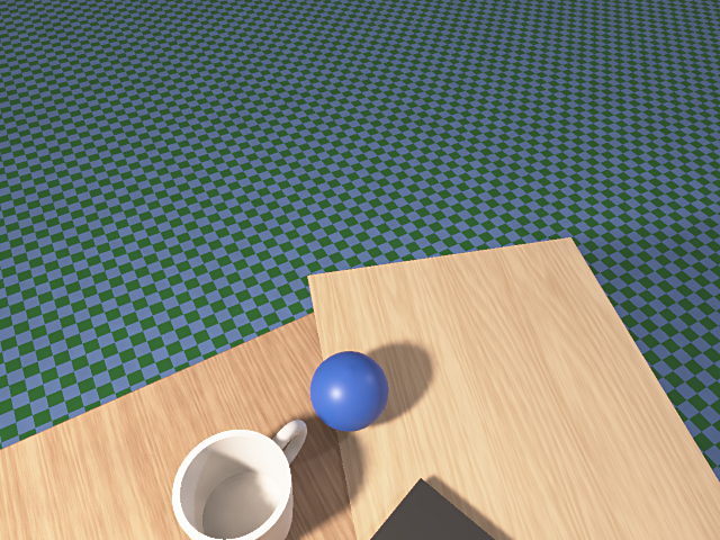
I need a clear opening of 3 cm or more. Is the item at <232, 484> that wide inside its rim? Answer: yes
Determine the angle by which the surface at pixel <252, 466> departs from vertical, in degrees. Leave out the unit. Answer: 5
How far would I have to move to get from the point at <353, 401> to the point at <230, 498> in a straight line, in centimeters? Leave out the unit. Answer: 12
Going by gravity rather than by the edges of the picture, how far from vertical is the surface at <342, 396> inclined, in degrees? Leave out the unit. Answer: 52
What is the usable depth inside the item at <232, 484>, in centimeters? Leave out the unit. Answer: 6
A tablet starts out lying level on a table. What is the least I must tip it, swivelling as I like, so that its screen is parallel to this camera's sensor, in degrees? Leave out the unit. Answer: 40
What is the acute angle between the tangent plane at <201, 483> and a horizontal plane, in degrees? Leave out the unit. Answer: 86
